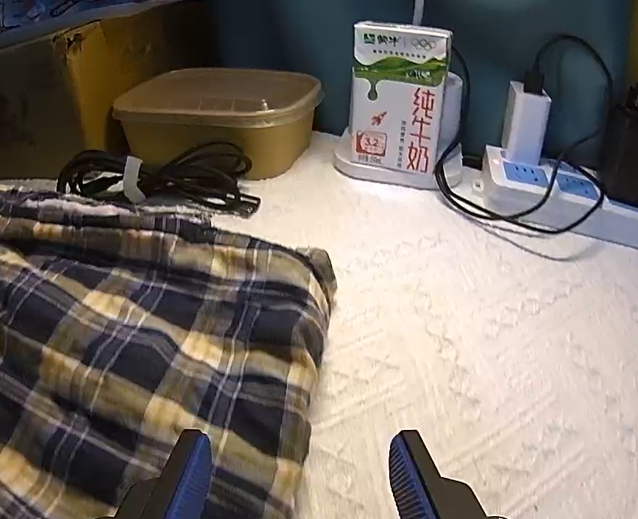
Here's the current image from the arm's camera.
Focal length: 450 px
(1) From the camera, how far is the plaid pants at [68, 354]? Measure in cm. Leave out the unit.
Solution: 14.4
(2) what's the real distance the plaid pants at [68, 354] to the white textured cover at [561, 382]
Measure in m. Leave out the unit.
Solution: 0.214
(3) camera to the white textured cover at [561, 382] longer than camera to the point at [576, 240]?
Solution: No.
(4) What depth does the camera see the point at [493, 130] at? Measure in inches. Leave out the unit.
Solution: 13.3
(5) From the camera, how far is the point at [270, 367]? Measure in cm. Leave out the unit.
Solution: 16.0
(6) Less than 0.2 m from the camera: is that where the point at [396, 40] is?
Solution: No.
